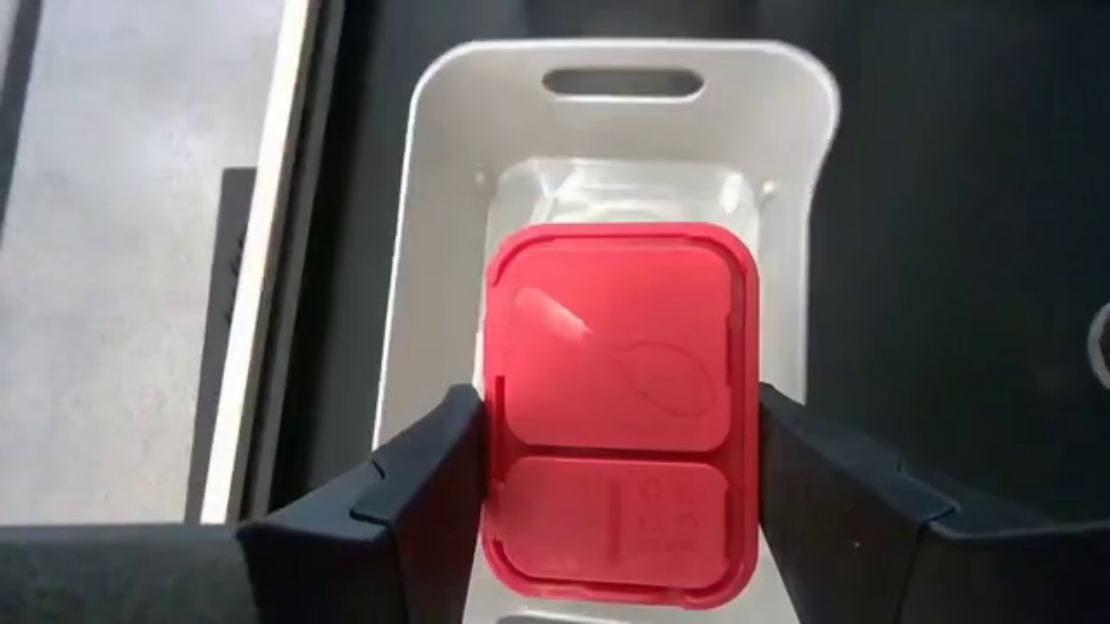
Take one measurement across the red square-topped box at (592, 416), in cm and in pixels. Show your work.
Physical span ≈ 4.2 cm
Opposite edges: (491, 416), (757, 416)
Span in the image = 757 − 491 = 266 px
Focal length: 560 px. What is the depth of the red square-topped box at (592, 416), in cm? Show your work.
Distance = focal length × physical span / span in the image = 560 × 4.2 / 266 = 8.8 cm
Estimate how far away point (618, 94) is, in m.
0.209
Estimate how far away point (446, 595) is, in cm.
7.7
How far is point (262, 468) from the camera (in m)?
0.246
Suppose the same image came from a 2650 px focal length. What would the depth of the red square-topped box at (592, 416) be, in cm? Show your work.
Distance = focal length × physical span / span in the image = 2650 × 4.2 / 266 = 41.8 cm
